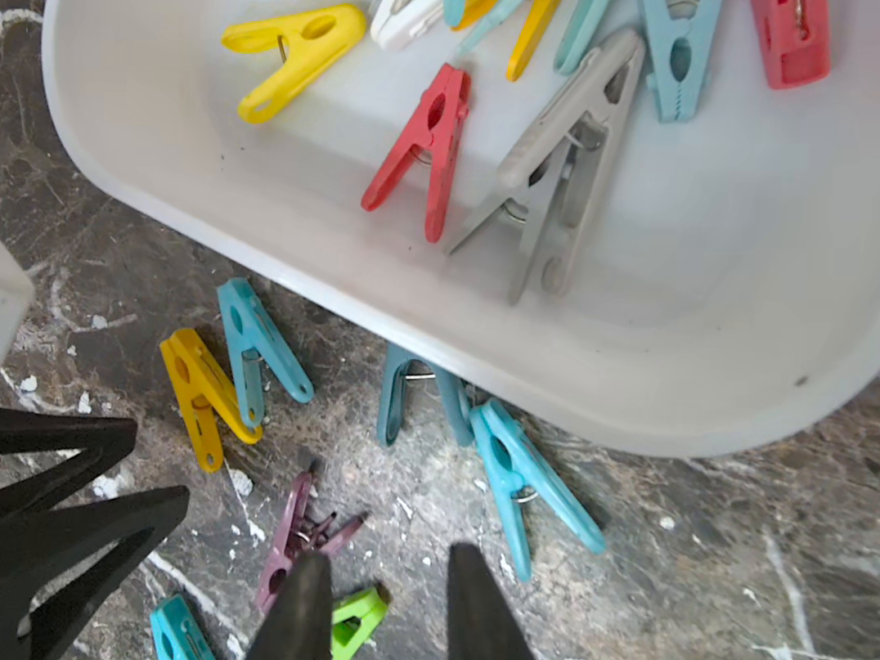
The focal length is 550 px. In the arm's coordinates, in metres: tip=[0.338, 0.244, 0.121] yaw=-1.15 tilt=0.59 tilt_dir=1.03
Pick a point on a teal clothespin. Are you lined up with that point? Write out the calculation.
Teal clothespin: at (516, 467)
Where the gripper would land: (492, 427)
Offset right in the picture ≈ 0.008 m
Offset up in the picture ≈ -0.012 m
Picture right, in the arm's axes = (cos(yaw), sin(yaw)) = (cos(-1.15), sin(-1.15)) = (0.408, -0.913)
Picture up, in the arm's axes = (-sin(yaw), cos(yaw)) = (0.913, 0.408)
Move = offset right × picture right + offset up × picture up = 0.008 × (0.408, -0.913) + (-0.012) × (0.913, 0.408) = (-0.008, -0.012) m
Target = tip + move = (0.338, 0.244) + (-0.008, -0.012) = (0.330, 0.232) m
Length of the move = √((-0.008)² + (-0.012)²) = 0.014 m
Lined up (within 0.02 m)? 0.014 < 0.02, so yes
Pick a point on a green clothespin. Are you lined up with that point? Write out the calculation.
Green clothespin: at (358, 613)
Where the gripper would land: (492, 427)
Offset right in the picture ≈ -0.051 m
Offset up in the picture ≈ -0.073 m
Picture right, in the arm's axes = (cos(yaw), sin(yaw)) = (cos(-1.15), sin(-1.15)) = (0.408, -0.913)
Picture up, in the arm's axes = (-sin(yaw), cos(yaw)) = (0.913, 0.408)
Move = offset right × picture right + offset up × picture up = -0.051 × (0.408, -0.913) + (-0.073) × (0.913, 0.408) = (-0.087, 0.017) m
Target = tip + move = (0.338, 0.244) + (-0.087, 0.017) = (0.251, 0.261) m
Length of the move = √((-0.087)² + 0.017²) = 0.089 m
Lined up (within 0.02 m)? 0.089 ≥ 0.02, so no
